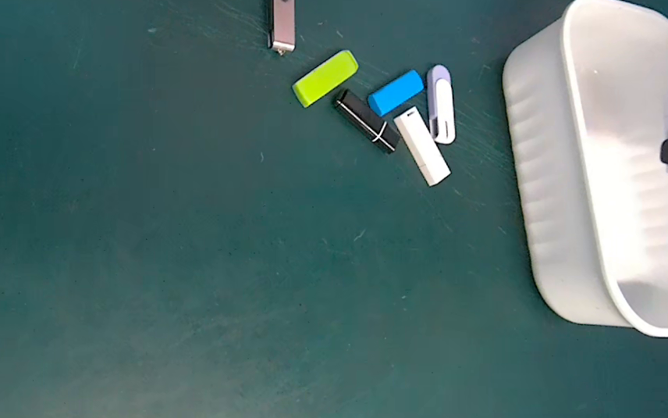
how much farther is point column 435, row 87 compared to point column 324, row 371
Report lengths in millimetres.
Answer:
81 mm more distance.
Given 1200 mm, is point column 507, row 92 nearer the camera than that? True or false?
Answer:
true
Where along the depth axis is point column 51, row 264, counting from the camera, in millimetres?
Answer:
Depth: 259 mm.
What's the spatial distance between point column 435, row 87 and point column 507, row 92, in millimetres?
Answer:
Looks like 81 mm.
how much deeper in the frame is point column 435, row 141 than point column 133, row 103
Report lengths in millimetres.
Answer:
Just about 132 mm.
